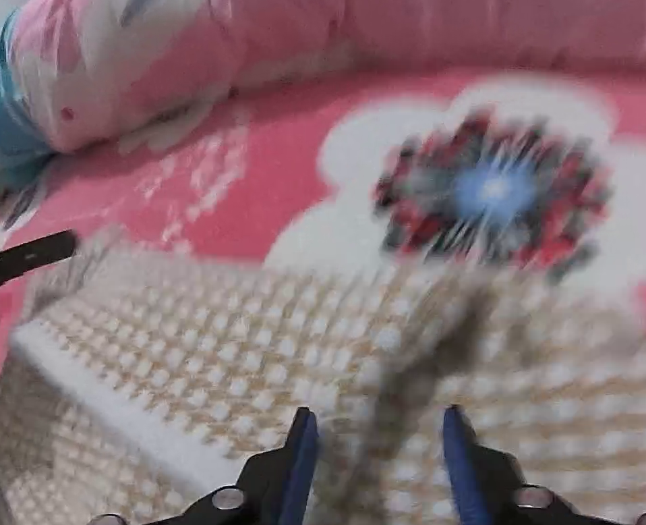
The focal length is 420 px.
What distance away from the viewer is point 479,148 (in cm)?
25.7

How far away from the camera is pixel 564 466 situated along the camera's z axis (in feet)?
0.348

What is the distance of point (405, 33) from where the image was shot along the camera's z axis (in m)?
0.299

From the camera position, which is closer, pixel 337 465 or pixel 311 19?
pixel 337 465

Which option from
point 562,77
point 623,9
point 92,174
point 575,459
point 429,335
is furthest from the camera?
point 92,174

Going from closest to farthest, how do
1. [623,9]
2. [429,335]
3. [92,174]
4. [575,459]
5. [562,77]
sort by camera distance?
1. [575,459]
2. [429,335]
3. [623,9]
4. [562,77]
5. [92,174]

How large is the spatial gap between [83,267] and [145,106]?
225 mm

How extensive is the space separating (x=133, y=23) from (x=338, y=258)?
1.019 feet

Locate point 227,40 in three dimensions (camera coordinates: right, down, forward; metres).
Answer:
(-0.090, -0.200, 0.330)

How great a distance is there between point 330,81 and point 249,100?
0.309 ft

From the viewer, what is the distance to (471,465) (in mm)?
84

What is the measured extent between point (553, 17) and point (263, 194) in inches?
10.07

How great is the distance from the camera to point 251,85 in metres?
0.398

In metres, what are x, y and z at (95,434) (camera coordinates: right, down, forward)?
(-0.141, 0.096, 0.208)

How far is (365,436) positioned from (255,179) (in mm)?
244

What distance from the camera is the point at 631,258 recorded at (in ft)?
0.577

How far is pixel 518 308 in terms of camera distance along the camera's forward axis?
5.54 inches

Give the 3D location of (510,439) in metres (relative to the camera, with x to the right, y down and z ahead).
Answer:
(0.063, 0.059, 0.120)

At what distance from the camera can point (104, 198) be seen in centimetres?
46.2

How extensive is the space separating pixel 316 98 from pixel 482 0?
17.4 centimetres

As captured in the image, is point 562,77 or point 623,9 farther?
point 562,77

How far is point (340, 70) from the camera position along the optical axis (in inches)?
14.47
